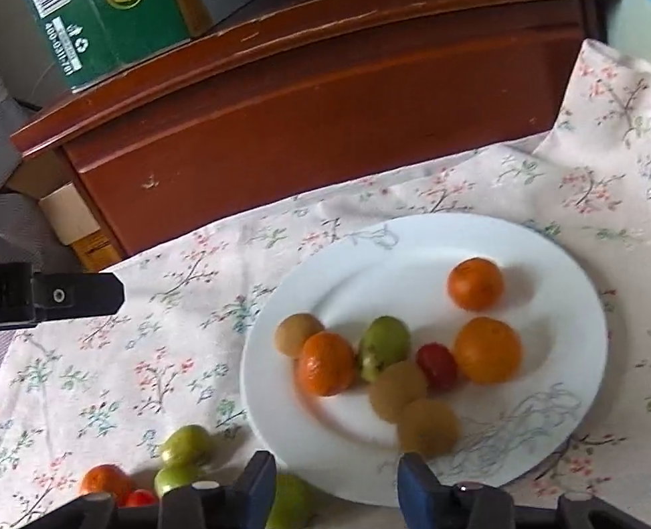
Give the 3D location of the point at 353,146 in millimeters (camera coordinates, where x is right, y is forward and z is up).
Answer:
(22, 392, 94)

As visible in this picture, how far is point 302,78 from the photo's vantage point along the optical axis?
0.352 metres

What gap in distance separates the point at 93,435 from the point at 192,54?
271 mm

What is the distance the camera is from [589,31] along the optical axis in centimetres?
32.1

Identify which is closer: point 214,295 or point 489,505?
point 489,505

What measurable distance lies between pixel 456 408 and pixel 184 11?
30.7 cm

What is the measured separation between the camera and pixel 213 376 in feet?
0.990

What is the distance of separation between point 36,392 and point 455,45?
1.396 feet

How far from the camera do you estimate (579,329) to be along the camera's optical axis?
0.771ft

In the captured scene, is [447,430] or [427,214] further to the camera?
[427,214]

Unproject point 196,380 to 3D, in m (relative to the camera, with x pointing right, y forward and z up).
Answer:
(-0.083, 0.305, -0.073)

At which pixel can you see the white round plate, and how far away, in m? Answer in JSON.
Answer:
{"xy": [561, 272], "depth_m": 0.268}

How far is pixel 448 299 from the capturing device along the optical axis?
0.290 meters

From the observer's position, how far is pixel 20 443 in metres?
0.312

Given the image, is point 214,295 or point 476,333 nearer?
point 476,333

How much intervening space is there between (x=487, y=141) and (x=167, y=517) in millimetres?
379

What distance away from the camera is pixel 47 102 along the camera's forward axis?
0.738 meters

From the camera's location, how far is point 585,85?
0.306 meters
